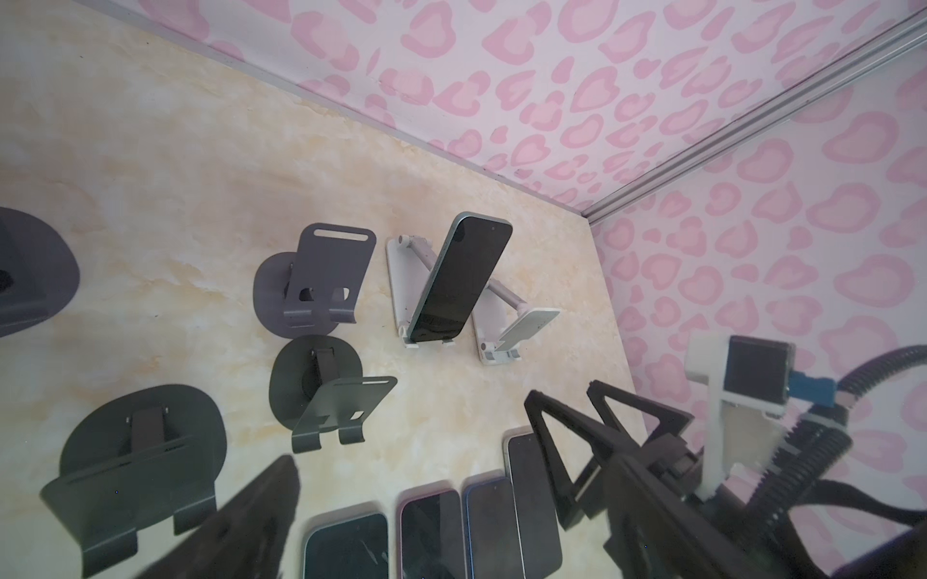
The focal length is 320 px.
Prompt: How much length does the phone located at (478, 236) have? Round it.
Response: 15cm.

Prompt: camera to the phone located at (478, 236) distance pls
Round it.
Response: 30cm.

